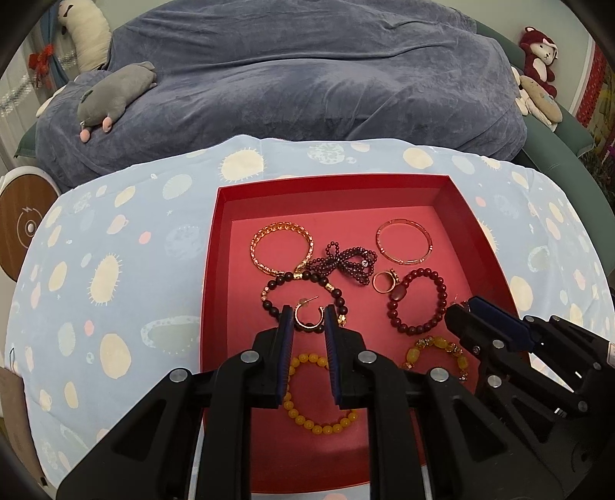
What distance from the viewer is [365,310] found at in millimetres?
191

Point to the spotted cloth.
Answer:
[96,289]

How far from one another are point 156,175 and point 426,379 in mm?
393

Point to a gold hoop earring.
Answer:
(308, 319)

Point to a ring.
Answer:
(383,283)

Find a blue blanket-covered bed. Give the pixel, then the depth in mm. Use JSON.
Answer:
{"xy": [308, 77], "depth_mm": 619}

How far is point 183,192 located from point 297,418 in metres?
0.285

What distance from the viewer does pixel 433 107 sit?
2.069 feet

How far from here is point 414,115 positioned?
2.137ft

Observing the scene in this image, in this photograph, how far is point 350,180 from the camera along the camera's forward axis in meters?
0.217

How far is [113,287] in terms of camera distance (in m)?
0.197

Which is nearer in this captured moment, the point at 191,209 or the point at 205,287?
the point at 205,287

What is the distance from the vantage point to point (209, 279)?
160 mm

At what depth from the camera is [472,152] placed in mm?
739

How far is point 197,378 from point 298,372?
11.1 centimetres

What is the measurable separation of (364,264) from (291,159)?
181 mm

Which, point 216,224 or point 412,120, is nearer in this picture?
point 216,224

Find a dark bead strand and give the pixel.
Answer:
(348, 260)

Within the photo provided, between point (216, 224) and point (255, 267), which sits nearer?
point (216, 224)

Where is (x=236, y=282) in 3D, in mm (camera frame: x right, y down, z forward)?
(-65, 29, 205)

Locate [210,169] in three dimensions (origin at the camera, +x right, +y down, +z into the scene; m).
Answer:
(-0.135, -0.112, 0.296)

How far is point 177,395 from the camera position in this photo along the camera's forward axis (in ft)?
0.180

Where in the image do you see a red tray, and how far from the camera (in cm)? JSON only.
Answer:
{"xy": [219, 239], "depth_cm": 19.4}
